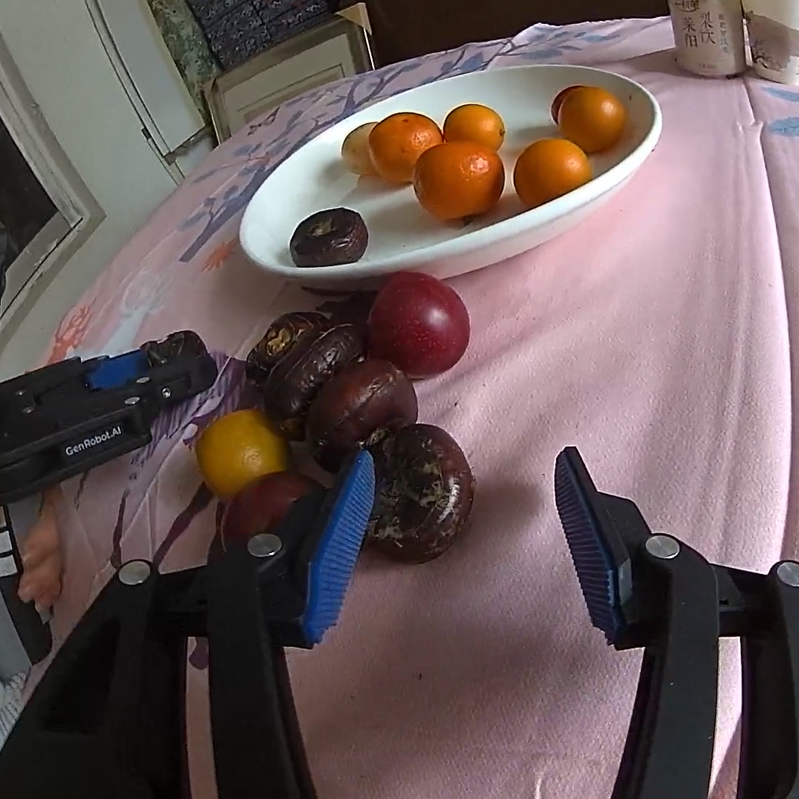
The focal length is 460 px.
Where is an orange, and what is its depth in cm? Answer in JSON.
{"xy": [456, 176], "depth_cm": 19.8}
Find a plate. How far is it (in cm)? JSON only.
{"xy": [291, 199], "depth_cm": 29.1}
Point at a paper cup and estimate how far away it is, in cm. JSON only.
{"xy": [779, 10], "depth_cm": 21.4}
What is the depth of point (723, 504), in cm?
10.9
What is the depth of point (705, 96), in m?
0.272
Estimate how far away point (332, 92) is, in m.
0.542
